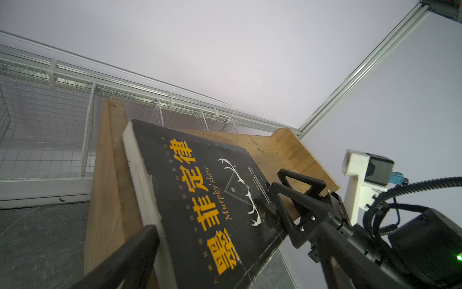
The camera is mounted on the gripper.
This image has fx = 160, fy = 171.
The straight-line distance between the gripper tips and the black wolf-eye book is 6.8 centimeters.
